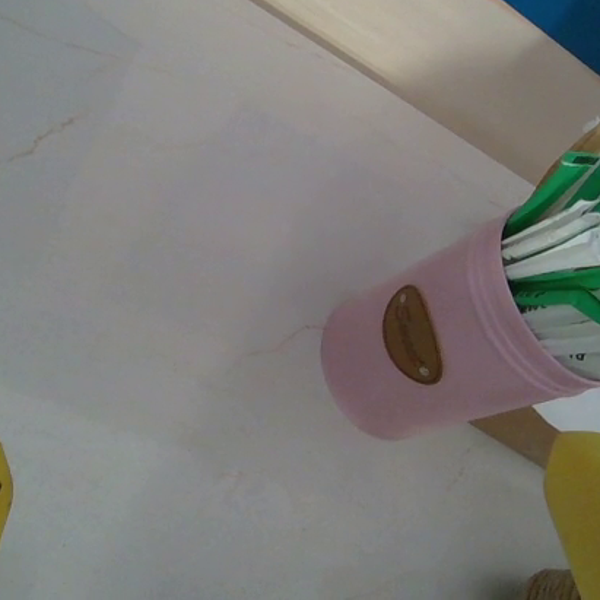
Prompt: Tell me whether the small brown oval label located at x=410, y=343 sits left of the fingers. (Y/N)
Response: N

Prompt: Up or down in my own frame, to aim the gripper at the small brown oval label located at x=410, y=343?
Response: Go down.

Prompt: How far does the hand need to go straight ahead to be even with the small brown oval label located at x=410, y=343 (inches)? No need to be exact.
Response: Around 8 in forward.

